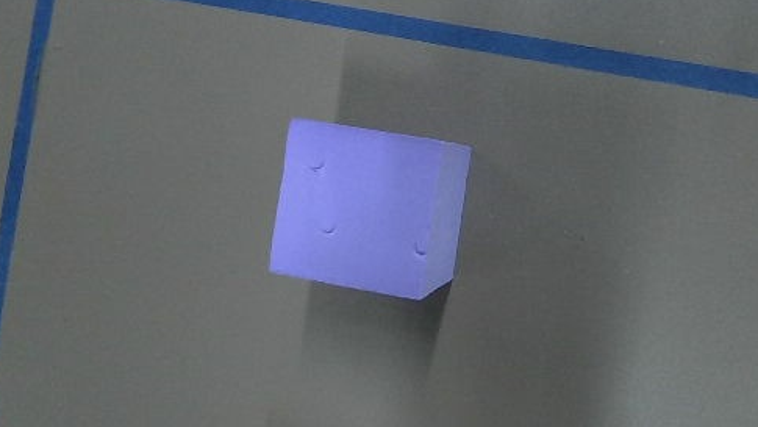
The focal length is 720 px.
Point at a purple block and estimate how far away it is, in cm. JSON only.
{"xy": [371, 199], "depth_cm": 27.3}
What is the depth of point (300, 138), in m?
0.28
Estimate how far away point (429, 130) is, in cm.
33.1
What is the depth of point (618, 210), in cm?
31.7
